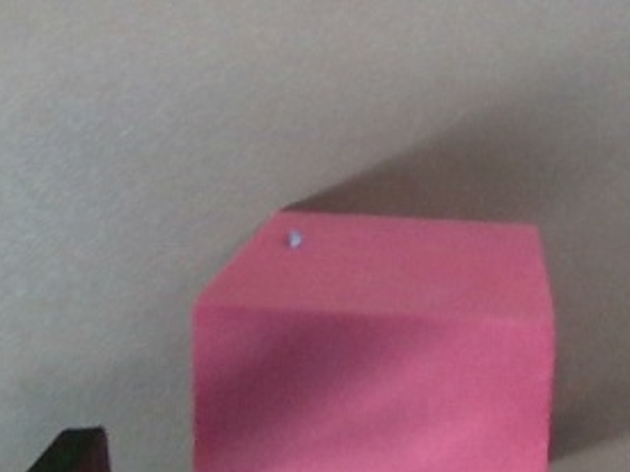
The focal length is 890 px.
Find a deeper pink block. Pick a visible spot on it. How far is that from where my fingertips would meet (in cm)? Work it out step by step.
Where the fingertips would meet: pixel (375, 436), depth ≈ 16.4 cm
Deeper pink block: pixel (374, 351), depth ≈ 13.9 cm
Ahead = object depth - fingertip depth = 13.9 - 16.4 = -2.5 cm
Right of the fingertips ≈ 0.2 cm
Down from the fingertips ≈ -2.3 cm
Straight-line distance = sqrt(ahead^2 + right^2 + down^2) = sqrt((-2.5)^2 + 0.2^2 + (-2.3)^2) = 3.4 cm
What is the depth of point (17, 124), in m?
0.200
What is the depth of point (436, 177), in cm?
19.7
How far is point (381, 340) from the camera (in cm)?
13.8
